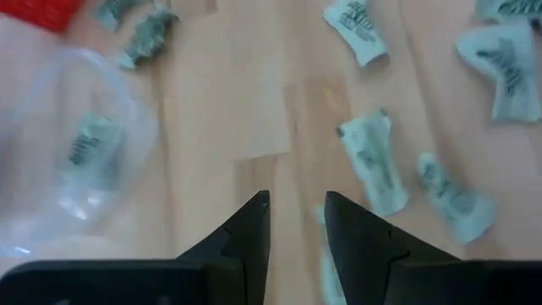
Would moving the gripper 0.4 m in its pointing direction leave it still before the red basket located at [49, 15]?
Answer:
no
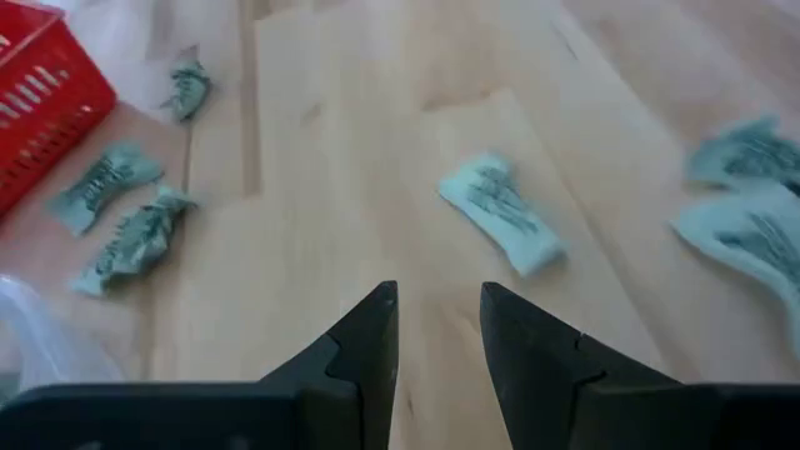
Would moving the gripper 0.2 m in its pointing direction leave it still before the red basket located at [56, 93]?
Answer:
no
